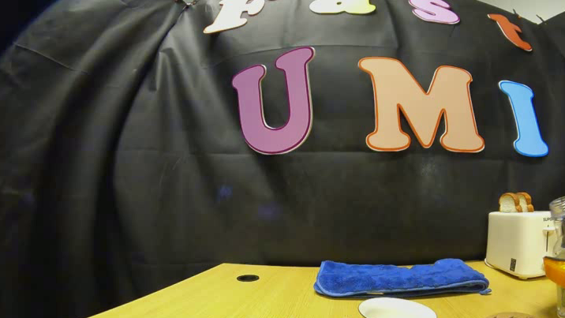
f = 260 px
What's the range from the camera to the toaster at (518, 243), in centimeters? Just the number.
31.1
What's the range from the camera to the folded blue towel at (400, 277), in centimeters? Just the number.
35.2
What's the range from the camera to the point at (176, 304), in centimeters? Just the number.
33.0
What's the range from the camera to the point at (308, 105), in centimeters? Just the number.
57.9
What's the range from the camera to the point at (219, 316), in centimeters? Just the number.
29.8
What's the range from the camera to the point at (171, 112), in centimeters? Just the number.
73.0
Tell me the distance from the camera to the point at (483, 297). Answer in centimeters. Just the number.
25.7
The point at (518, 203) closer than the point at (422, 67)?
yes
